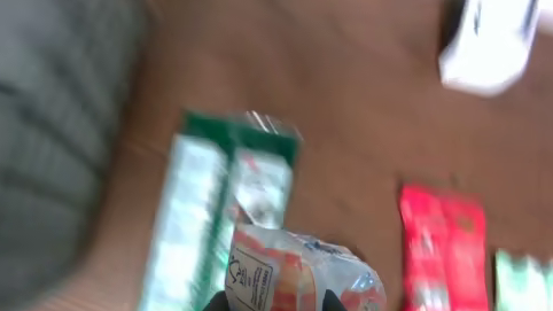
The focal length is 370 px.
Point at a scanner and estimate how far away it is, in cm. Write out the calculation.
Location: (489, 30)
Endpoints: (442, 28), (532, 36)
Span in pixels = √((532 − 442)² + (36 − 28)²) = 90 px
Real span ≈ 11.1 cm
Depth = focal length × real span ÷ span in pixels = 370 × 11.1 ÷ 90 = 45.6 cm
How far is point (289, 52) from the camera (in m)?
0.48
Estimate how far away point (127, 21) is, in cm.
40.3
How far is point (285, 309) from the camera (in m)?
0.08
